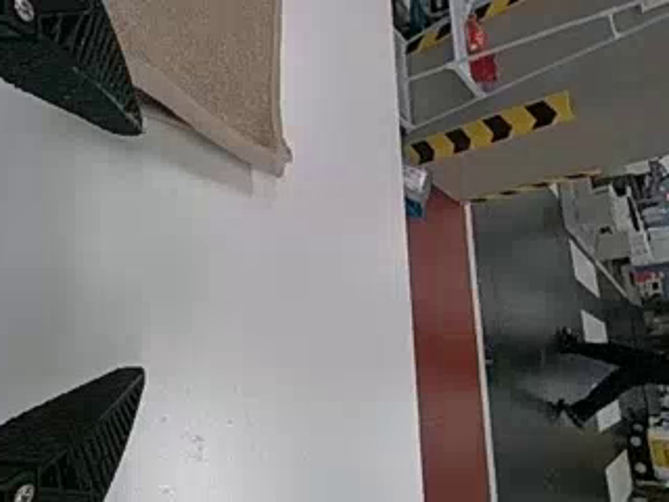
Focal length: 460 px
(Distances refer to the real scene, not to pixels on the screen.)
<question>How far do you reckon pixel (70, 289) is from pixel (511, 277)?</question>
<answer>378 cm</answer>
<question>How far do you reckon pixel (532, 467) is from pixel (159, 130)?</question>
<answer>374 cm</answer>
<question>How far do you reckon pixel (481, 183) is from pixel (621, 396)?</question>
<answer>673 cm</answer>
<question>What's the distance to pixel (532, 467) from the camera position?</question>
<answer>327 cm</answer>
